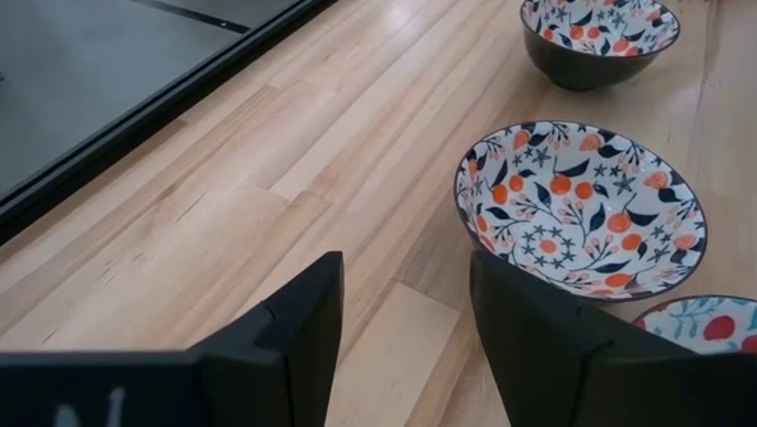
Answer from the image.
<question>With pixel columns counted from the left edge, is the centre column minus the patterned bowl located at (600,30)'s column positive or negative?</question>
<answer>negative</answer>
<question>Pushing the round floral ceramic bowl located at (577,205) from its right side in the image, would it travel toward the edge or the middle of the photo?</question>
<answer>the middle</answer>
